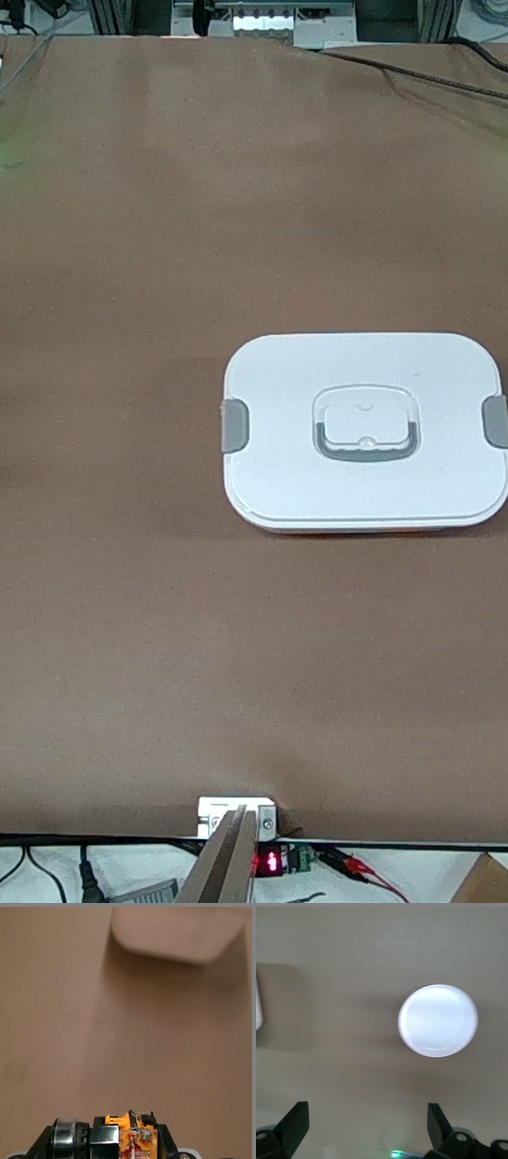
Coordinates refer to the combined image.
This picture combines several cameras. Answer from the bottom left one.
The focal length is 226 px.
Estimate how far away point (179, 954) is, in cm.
36.3
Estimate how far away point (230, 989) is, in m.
0.384
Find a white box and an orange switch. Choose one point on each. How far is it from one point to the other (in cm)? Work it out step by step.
White box: pixel (183, 933), depth ≈ 31.0 cm
Orange switch: pixel (125, 1152), depth ≈ 13.2 cm
Gap across the image ≈ 23.7 cm
Depth gap = 31.0 - 13.2 = 17.8 cm
Straight-line distance = sqrt(gap across the image^2 + depth gap^2) = sqrt(23.7^2 + 17.8^2) = 29.6 cm
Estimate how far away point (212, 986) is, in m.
0.382
